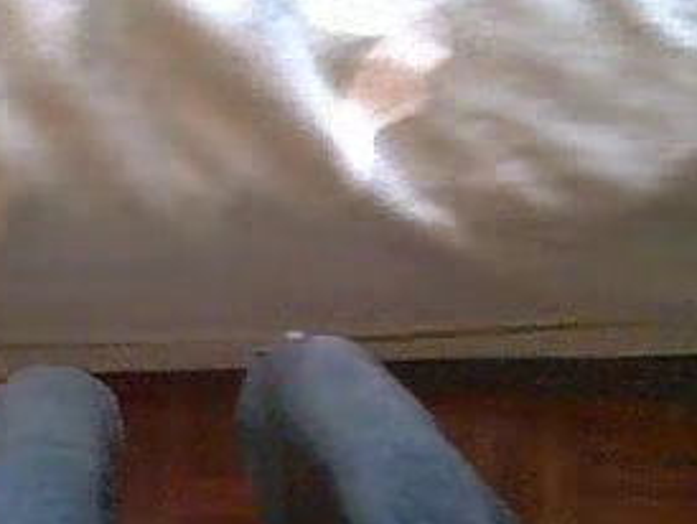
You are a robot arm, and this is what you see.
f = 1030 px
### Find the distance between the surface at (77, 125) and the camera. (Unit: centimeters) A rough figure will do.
Depth: 28 cm.

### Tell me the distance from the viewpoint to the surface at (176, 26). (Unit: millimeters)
270 mm or so.

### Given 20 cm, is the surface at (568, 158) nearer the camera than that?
no

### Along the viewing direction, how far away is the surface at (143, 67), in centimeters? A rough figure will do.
Maybe 27 cm.

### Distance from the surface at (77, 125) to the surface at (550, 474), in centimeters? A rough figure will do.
I'd say 52 cm.

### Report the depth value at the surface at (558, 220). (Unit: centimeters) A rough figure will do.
I'd say 33 cm.

